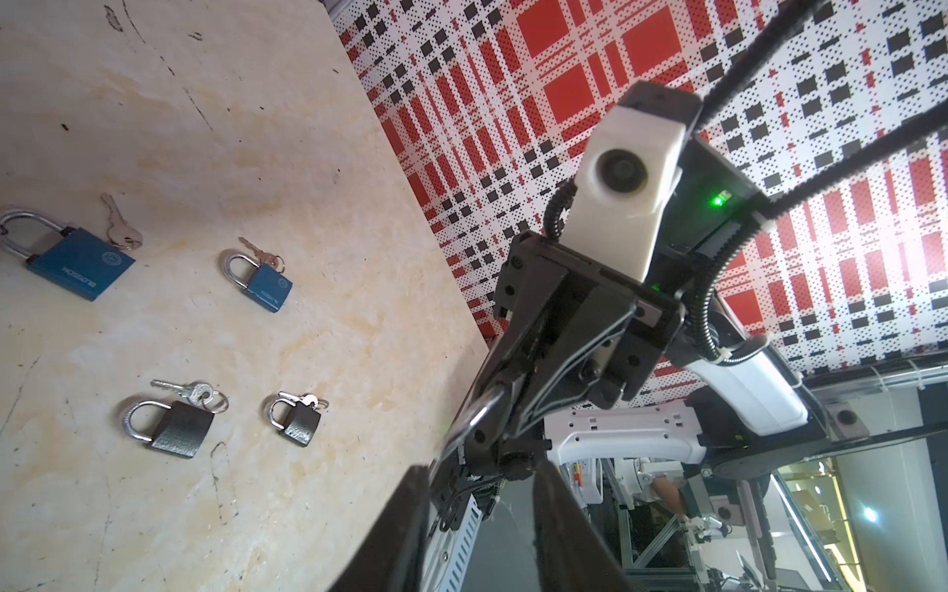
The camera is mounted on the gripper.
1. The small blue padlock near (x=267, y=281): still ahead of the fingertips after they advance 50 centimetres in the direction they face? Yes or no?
no
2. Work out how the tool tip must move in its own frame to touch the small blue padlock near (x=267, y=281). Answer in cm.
It's 21.2 centimetres left, 5.3 centimetres down and 24.6 centimetres forward.
